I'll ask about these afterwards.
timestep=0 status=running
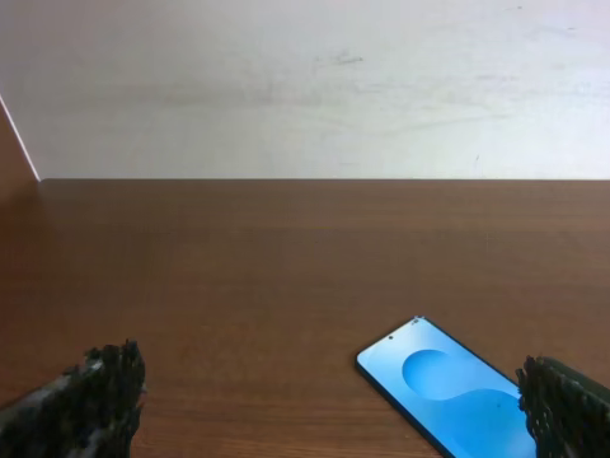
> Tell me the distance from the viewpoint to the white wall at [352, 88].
55.9cm
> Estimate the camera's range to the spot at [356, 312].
36.8cm
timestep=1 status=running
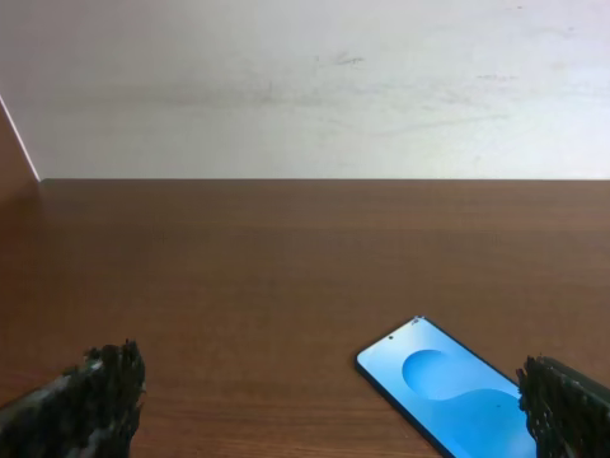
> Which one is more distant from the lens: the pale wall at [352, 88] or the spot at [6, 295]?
the pale wall at [352, 88]
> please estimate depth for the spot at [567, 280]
37.8cm
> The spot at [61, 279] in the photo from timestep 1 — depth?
45.4cm
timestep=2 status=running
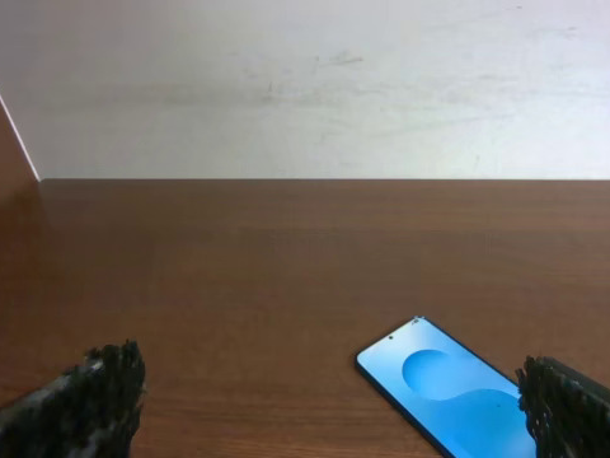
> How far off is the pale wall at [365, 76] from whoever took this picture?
54.9cm
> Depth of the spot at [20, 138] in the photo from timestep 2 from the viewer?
68.5cm
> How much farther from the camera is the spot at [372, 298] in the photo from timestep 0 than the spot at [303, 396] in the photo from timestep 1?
8.7cm
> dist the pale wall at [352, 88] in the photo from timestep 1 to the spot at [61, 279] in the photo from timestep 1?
41.6cm
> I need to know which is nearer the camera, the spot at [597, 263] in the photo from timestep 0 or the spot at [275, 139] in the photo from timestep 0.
the spot at [597, 263] in the photo from timestep 0
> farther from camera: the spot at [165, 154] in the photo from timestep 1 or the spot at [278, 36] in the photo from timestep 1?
the spot at [165, 154] in the photo from timestep 1
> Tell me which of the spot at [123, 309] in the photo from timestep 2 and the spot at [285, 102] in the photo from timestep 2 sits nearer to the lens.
the spot at [123, 309] in the photo from timestep 2
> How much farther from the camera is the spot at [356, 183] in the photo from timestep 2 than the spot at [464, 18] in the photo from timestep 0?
12.0cm
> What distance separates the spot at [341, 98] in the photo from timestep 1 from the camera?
56.9cm
